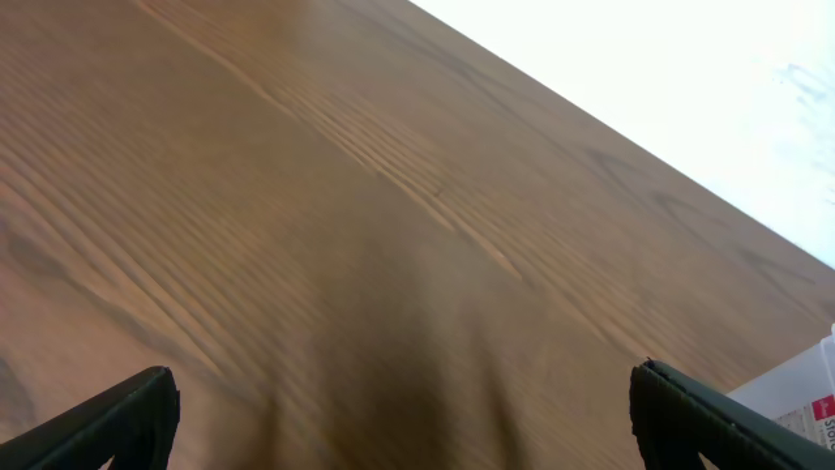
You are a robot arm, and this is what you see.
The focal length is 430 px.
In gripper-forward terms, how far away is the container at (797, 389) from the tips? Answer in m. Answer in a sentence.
Along the gripper's pointing direction, the container at (797, 389) lies ahead of the fingertips by 0.107 m.
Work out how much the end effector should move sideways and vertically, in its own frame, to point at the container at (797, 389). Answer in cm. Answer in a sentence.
The in-plane displacement from the gripper axis to the container at (797, 389) amounts to 21.6 cm right and 11.2 cm down.
